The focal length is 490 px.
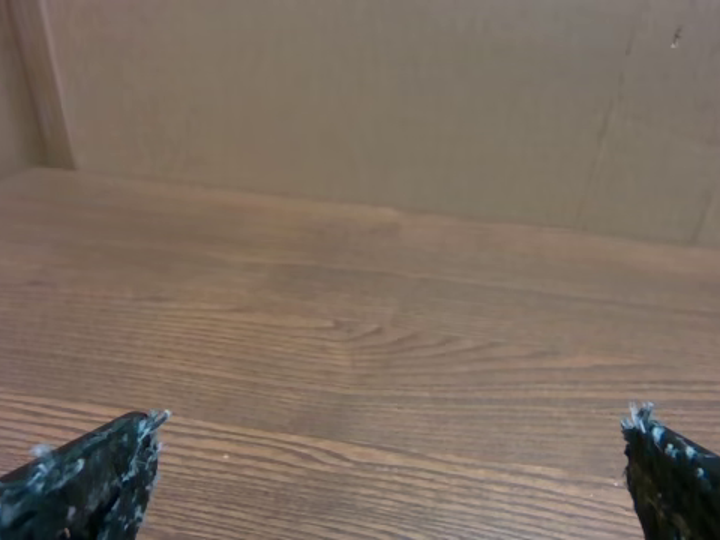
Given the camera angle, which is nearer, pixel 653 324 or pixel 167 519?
pixel 167 519

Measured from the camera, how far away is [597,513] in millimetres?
259

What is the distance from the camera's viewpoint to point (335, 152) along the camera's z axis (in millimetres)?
608

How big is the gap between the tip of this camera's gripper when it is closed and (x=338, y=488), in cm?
19.9

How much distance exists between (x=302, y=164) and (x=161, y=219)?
0.585ft

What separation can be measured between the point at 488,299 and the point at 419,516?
0.759ft

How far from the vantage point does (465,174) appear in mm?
589

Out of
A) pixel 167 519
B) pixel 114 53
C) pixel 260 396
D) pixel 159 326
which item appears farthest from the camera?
pixel 114 53

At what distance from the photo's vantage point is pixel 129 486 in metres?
0.089

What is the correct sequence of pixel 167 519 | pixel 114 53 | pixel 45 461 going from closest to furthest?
1. pixel 45 461
2. pixel 167 519
3. pixel 114 53

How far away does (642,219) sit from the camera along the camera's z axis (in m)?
0.572

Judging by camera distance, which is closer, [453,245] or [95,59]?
[453,245]

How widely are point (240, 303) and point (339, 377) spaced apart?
126mm

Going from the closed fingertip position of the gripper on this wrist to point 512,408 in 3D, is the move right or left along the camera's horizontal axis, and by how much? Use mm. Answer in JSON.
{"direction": "right", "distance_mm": 98}

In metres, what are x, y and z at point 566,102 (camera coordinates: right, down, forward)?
(0.232, -0.188, 0.529)

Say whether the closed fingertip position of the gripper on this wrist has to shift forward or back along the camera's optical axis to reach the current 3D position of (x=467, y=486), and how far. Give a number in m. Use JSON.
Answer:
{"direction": "forward", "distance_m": 0.179}

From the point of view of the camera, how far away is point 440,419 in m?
0.318

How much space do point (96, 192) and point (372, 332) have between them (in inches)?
17.09

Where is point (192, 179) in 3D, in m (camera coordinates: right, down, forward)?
(-0.220, -0.120, 0.664)

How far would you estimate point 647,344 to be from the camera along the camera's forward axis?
0.392m

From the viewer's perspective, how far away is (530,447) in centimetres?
29.9

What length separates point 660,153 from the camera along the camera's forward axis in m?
0.533

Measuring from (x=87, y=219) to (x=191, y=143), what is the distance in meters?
0.158

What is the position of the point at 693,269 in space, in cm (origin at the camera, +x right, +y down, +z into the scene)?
(37.2, -0.1, 51.2)

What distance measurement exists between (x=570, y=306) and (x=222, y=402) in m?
0.311

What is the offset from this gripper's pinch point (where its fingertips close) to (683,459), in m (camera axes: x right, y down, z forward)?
(0.045, -0.003, -0.021)
